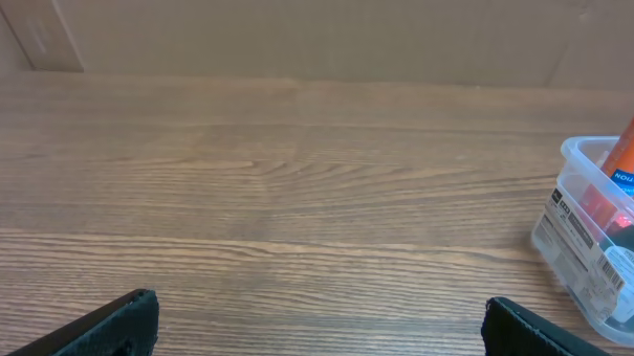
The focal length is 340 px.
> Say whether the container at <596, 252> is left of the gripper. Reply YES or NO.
NO.
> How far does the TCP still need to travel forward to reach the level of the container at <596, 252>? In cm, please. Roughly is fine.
12 centimetres along the approach axis.
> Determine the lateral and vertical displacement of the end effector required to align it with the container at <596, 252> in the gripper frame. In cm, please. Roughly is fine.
It's 19 centimetres to the right and 7 centimetres down in the gripper's frame.
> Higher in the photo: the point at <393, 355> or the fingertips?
The fingertips are higher in the photo.
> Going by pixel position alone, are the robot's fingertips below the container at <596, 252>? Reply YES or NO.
YES.
